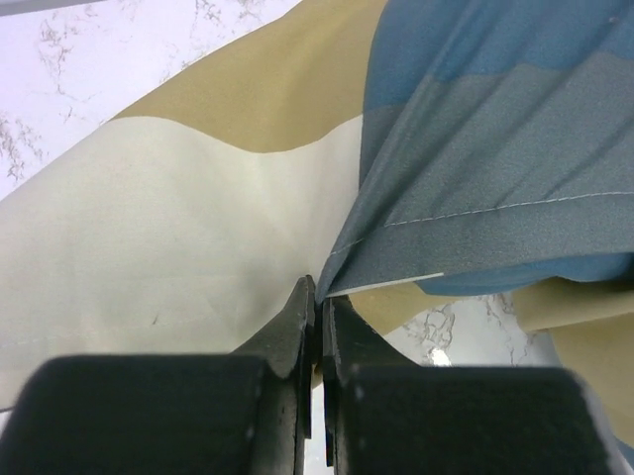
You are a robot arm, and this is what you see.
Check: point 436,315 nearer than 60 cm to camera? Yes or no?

Yes

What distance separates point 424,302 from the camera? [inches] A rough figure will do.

8 in

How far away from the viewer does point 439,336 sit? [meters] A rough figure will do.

0.36 m

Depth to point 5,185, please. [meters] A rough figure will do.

0.40 m

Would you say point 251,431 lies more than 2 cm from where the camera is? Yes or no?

Yes

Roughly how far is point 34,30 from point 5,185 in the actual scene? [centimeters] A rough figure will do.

20 cm

